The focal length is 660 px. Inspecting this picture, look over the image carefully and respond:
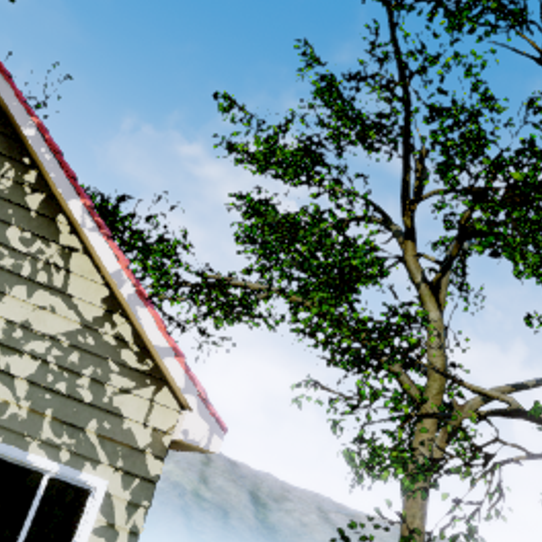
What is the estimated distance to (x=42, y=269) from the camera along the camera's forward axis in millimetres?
7606

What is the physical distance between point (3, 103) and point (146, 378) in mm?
3710

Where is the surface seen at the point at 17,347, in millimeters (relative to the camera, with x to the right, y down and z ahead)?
(-2800, 767, 7352)

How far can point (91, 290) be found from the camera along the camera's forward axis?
25.5ft

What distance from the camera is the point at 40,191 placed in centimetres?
777

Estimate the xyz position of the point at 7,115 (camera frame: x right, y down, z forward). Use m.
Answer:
(-3.29, -1.95, 7.76)

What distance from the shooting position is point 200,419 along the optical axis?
772 centimetres

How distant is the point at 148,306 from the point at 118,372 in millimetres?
797

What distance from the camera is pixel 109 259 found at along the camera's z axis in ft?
25.1

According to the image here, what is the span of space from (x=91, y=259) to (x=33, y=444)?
2.04m

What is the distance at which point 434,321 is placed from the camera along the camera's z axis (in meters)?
29.1

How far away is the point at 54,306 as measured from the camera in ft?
24.9

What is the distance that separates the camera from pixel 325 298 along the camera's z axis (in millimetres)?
17964

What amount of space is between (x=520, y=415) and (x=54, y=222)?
1228 cm

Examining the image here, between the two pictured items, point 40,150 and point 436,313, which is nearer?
point 40,150

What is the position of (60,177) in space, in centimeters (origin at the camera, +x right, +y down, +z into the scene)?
(-252, -115, 761)

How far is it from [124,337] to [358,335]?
11.0m

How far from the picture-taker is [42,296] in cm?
756

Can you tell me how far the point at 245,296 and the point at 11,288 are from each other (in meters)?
22.8
